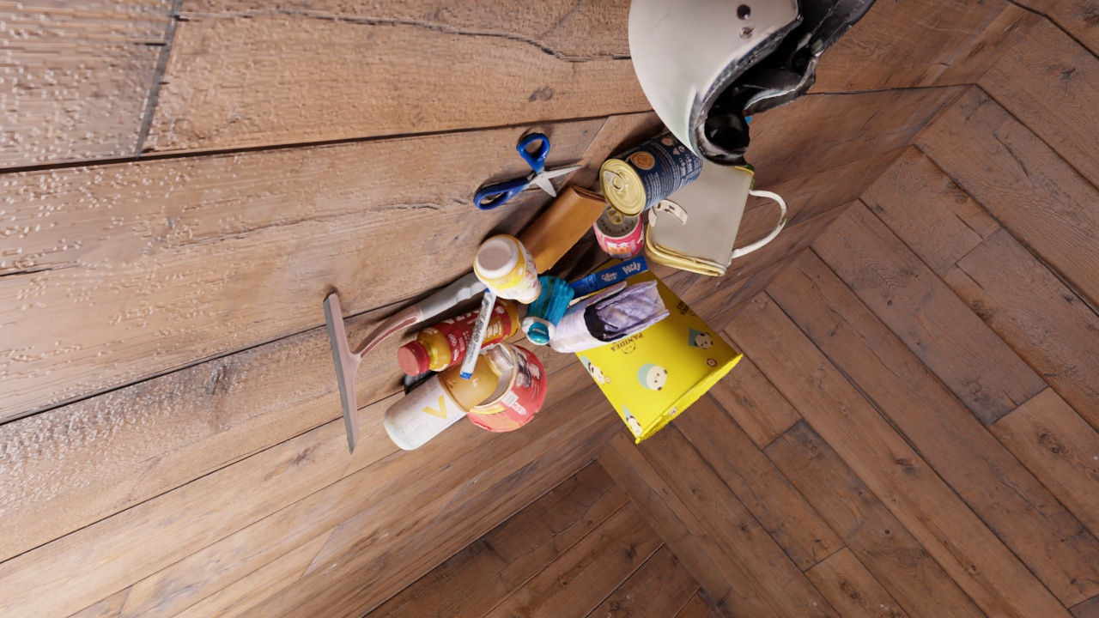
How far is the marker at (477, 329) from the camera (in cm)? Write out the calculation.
Opposite edges: (492, 290), (463, 378)
Real span across the line of sight ~ 11.5 cm
Apparent span = sqrt((492 - 463)**2 + (378 - 290)**2) = 93 px
Focal length ~ 790 px
Distance = focal length * real span / apparent span = 790 * 11.5 / 93 = 97.7 cm
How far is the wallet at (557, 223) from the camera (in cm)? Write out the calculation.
Opposite edges: (601, 195), (535, 263)
Real span across the line of sight ~ 11.8 cm
Apparent span = sqrt((601 - 535)**2 + (263 - 195)**2) = 95 px
Distance = focal length * real span / apparent span = 790 * 11.8 / 95 = 98.1 cm
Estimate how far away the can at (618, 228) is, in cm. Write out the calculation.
Opposite edges: (611, 207), (611, 257)
Real span across the line of sight ~ 6.9 cm
Apparent span = 257 - 207 = 50 px
Distance = focal length * real span / apparent span = 790 * 6.9 / 50 = 109.0 cm
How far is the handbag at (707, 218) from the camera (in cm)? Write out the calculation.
Opposite edges: (651, 260), (753, 170)
Real span across the line of sight ~ 18.9 cm
Apparent span = sqrt((753 - 651)**2 + (260 - 170)**2) = 136 px
Distance = focal length * real span / apparent span = 790 * 18.9 / 136 = 109.8 cm
